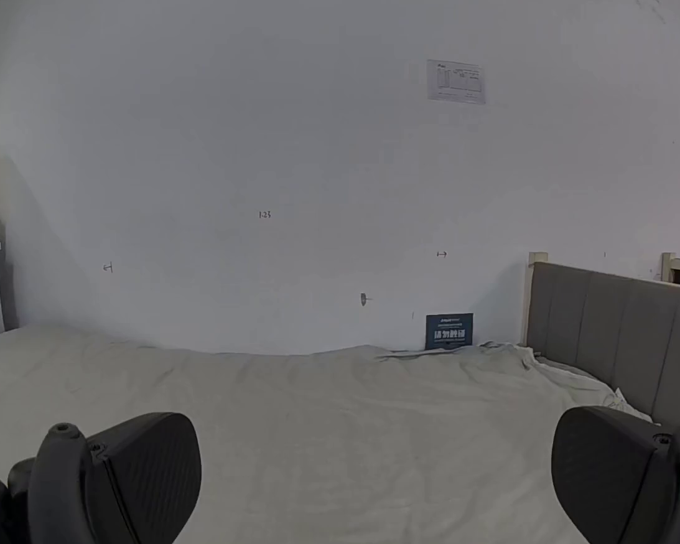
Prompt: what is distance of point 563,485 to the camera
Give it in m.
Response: 0.077 m

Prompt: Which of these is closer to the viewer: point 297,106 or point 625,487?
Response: point 625,487

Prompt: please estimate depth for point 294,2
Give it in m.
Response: 1.082 m

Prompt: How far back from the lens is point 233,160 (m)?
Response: 1.161 m

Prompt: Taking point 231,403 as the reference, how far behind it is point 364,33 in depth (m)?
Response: 0.303 m

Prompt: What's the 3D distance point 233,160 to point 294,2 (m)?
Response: 0.662 m

